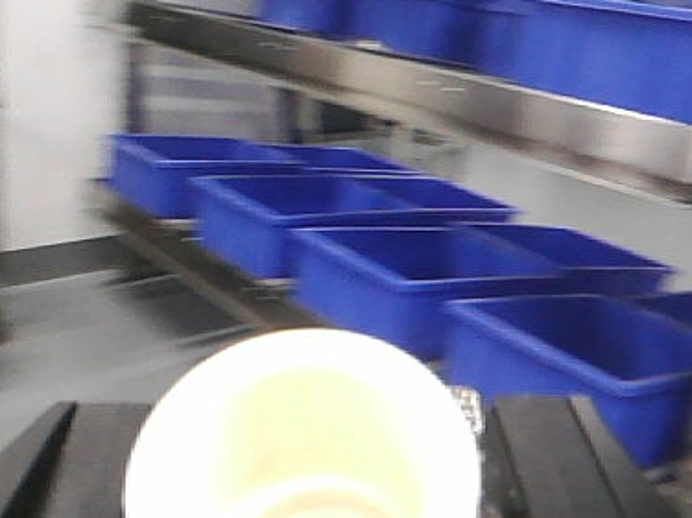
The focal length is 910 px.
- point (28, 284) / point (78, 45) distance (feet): 3.0
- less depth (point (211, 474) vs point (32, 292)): point (211, 474)
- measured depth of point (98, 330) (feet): 10.0
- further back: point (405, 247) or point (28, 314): point (28, 314)
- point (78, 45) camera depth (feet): 10.2
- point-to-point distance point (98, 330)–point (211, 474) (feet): 10.1
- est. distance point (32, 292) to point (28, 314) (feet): 0.7
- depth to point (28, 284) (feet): 11.1
